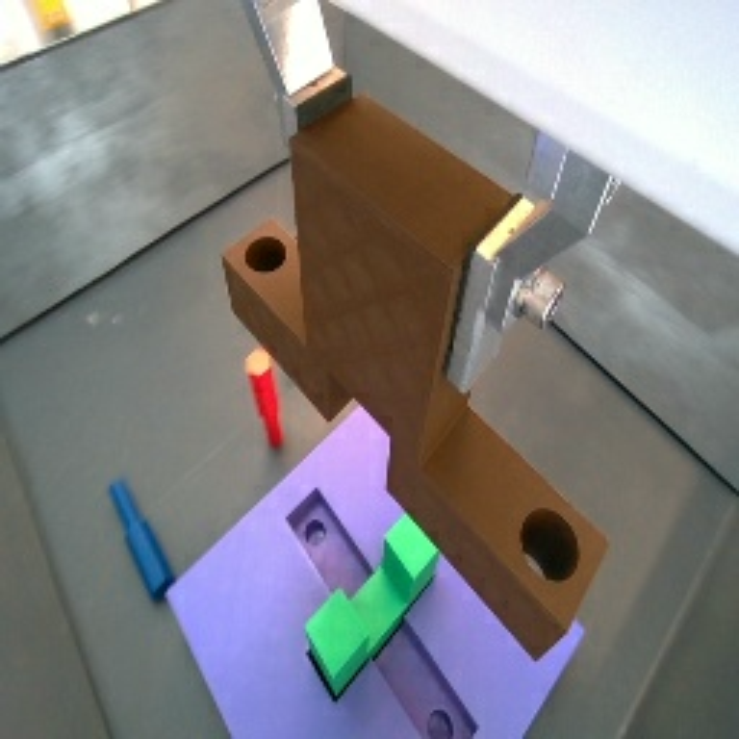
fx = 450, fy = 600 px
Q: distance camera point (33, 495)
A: 443 mm
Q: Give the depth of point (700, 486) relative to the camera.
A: 449 mm
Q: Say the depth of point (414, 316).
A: 135 mm
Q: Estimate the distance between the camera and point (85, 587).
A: 404 mm
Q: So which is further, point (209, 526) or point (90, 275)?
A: point (90, 275)
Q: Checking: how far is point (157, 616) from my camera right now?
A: 393 mm
